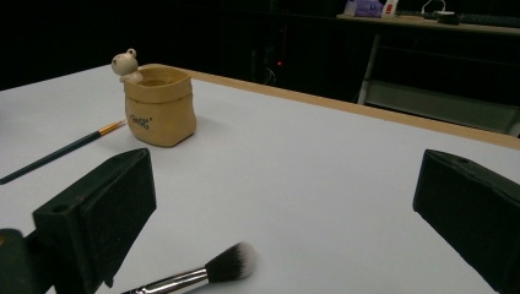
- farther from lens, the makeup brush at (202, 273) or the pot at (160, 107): The pot
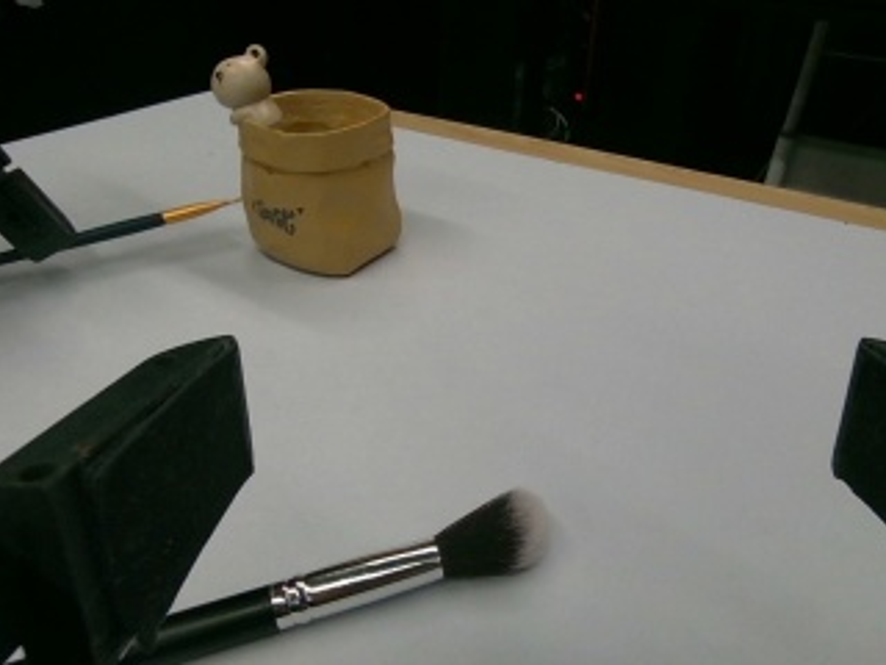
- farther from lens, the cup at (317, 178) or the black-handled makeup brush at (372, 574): The cup
